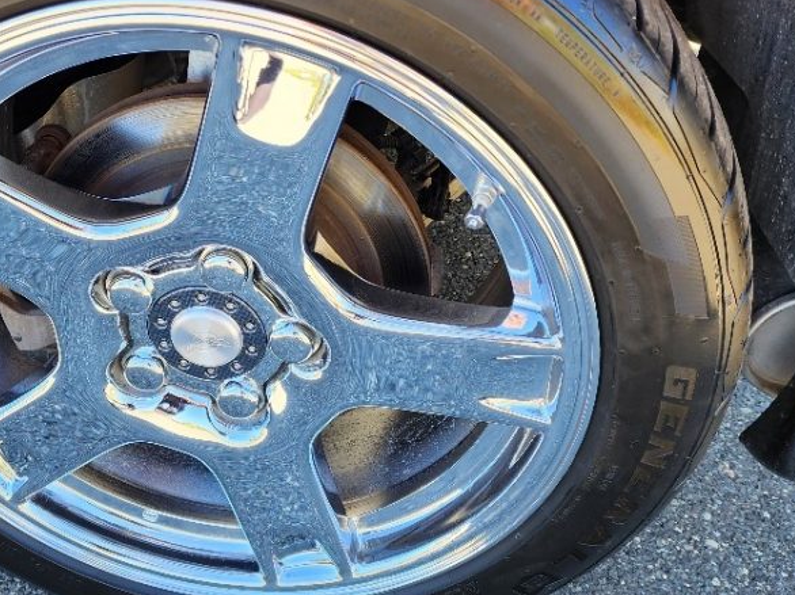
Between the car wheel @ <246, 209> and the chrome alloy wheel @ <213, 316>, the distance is 85 mm.
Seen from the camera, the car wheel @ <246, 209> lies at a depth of 992 mm.
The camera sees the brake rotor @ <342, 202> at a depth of 1123 mm.
